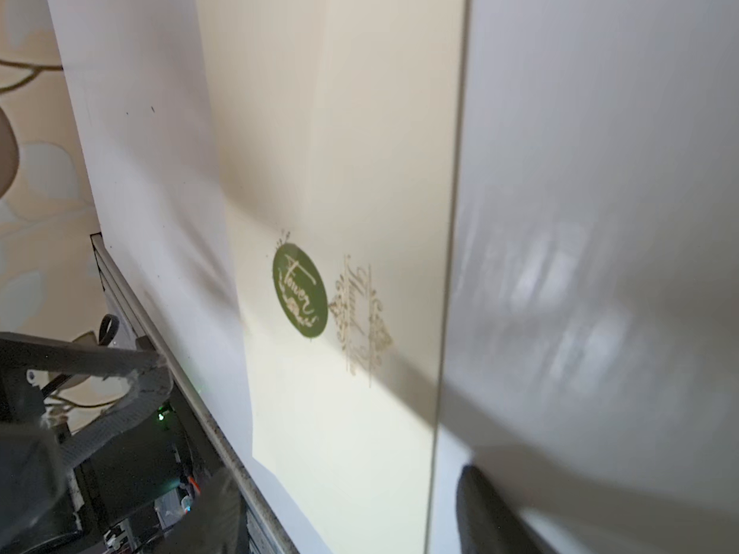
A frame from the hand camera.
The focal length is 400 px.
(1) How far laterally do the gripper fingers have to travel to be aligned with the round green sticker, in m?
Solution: 0.015 to the left
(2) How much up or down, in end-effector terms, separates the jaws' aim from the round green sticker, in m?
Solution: 0.023 up
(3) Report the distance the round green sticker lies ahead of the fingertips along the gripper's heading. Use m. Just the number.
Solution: 0.056
